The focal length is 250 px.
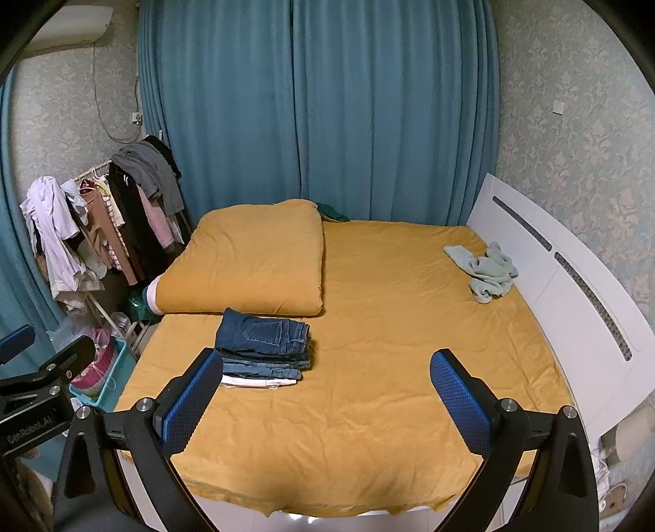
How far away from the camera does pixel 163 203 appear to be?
1.685 metres

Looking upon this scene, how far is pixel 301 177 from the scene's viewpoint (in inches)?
77.21

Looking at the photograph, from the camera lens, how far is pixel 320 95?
59.83 inches

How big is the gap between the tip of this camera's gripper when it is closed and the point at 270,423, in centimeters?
86.5

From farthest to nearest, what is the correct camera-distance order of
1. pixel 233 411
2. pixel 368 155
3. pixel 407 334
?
pixel 368 155, pixel 407 334, pixel 233 411

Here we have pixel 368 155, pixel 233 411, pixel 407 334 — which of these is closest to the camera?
pixel 233 411

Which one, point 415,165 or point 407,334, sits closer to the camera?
point 407,334

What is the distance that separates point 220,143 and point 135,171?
77.9cm

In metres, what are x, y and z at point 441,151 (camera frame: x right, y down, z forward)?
(0.920, -0.990, 1.670)

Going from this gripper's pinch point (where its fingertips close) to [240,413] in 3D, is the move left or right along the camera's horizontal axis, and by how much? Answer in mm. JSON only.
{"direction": "left", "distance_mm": 326}

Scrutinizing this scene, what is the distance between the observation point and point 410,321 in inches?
48.58

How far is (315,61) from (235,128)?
0.846 metres

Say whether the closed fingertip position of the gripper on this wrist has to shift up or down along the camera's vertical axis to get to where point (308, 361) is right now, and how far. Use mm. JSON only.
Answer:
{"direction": "down", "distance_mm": 292}

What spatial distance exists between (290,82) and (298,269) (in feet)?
4.606

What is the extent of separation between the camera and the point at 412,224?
82.35 inches

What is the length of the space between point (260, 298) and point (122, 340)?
3.758 feet

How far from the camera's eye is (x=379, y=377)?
979mm

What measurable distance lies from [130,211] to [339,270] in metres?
1.551

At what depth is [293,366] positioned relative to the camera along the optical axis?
3.008ft

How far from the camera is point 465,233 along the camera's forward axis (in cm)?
194.8

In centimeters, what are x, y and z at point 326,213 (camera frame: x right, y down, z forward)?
(0.1, -51.8, 206.3)

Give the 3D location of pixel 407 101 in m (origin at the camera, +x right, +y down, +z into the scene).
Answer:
(0.606, -1.294, 1.471)

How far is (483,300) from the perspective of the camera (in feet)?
4.240

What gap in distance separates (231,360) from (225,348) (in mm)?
57

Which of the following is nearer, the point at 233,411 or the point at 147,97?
the point at 233,411

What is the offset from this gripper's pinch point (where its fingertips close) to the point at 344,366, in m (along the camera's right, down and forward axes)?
(0.080, 0.348, 0.896)
